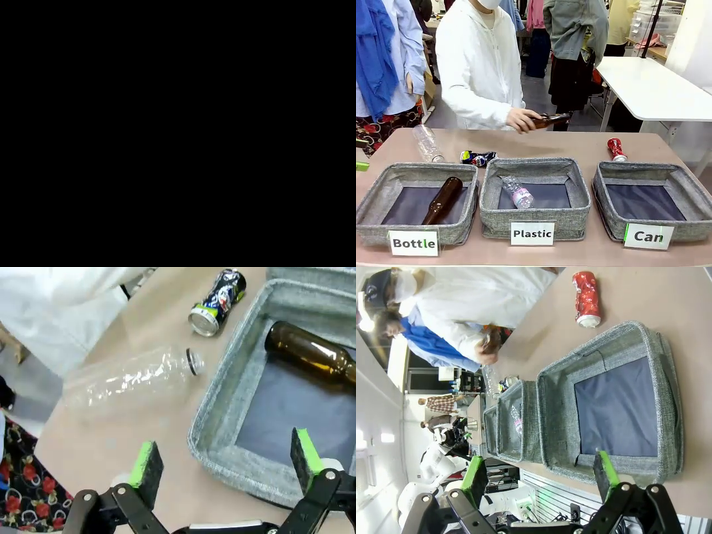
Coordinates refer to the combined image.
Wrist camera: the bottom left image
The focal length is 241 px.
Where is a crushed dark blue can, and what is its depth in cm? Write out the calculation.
Location: (218, 301)
Opposite edges: (207, 294), (230, 311)
Size in the image = sqrt((230 - 207)**2 + (311 - 294)**2) = 29 px
Physical size ~ 5.0 cm
Distance from the camera = focal length * physical size / size in the image = 241 * 5.0 / 29 = 41.6 cm
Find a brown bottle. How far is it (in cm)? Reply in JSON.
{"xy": [325, 357], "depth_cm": 30.1}
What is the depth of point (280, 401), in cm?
32.6
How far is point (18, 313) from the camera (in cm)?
38.1
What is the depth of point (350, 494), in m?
0.082
